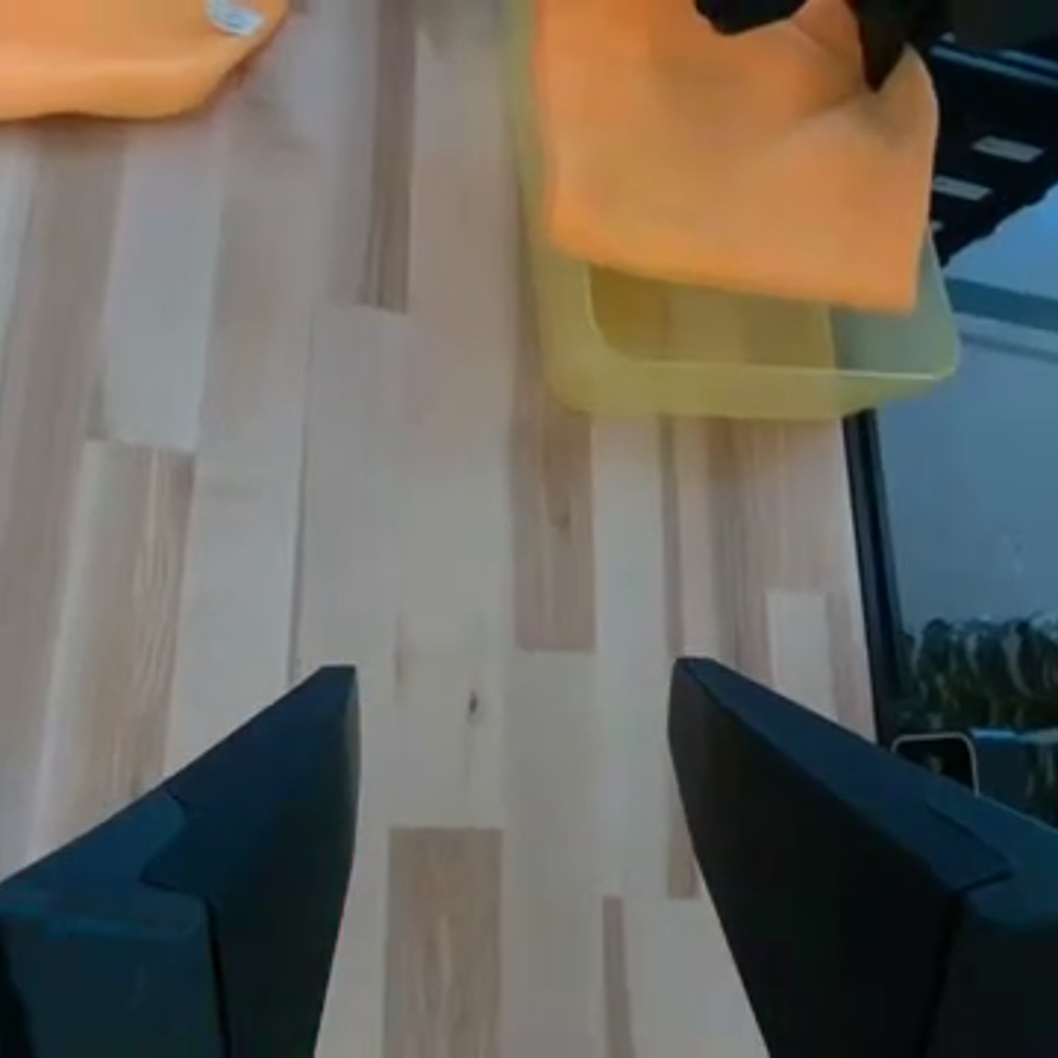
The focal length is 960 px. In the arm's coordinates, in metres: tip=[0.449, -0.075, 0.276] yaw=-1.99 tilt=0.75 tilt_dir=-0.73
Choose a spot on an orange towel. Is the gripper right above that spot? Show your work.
Orange towel: at (739, 166)
Spot straight below the gripper: (256, 836)
Offset right in the image ≈ 0.171 m
Offset up in the image ≈ 0.261 m
Image right, in the arm's axes = (cos(yaw), sin(yaw)) = (cos(-1.99), sin(-1.99)) = (-0.407, -0.913)
Image up, in the arm's axes = (-sin(yaw), cos(yaw)) = (0.913, -0.407)
Move = offset right × image right + offset up × image up = 0.171 × (-0.407, -0.913) + 0.261 × (0.913, -0.407) = (0.169, -0.262) m
Goal = tip + move = (0.449, -0.075) + (0.169, -0.262) = (0.618, -0.337) m
Distance to move = √(0.169² + (-0.262)²) = 0.312 m
Lined up (within 0.02 m)? 0.312 ≥ 0.02, so no
